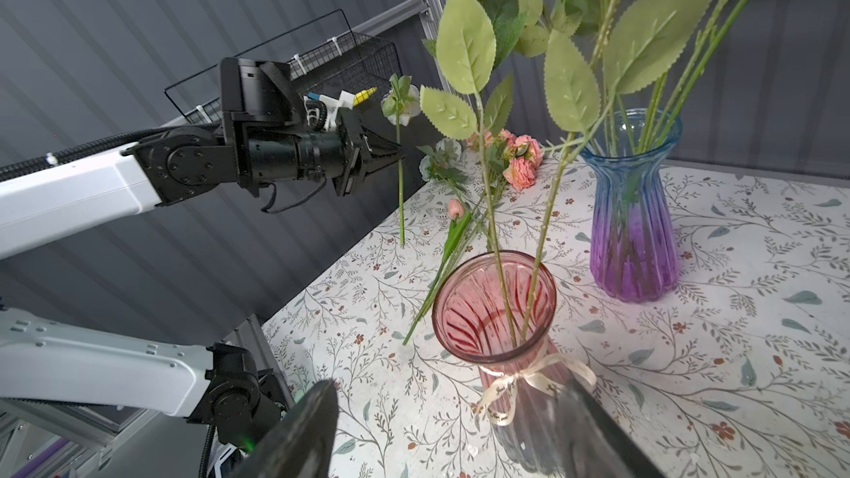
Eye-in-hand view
If the pink vase at pixel (469, 313) slid into the blue-to-purple vase at pixel (633, 251), which way would the blue-to-purple vase at pixel (633, 251) get knocked from the camera's view, left or right?
a) right
b) left

a) right

If I exchange the positions of the blue-to-purple vase at pixel (633, 251) and the pink vase at pixel (469, 313), which way does the blue-to-purple vase at pixel (633, 251) travel in this photo, right or left?
a) right
b) left

b) left

